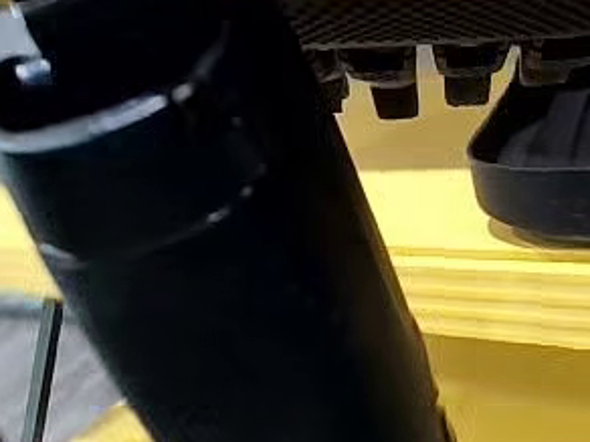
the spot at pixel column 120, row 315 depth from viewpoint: 6.5 centimeters
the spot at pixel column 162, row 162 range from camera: 5.8 centimeters
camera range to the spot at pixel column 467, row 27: 7.5 centimeters
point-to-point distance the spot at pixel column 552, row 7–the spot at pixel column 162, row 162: 4.6 centimeters
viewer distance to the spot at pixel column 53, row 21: 5.9 centimeters
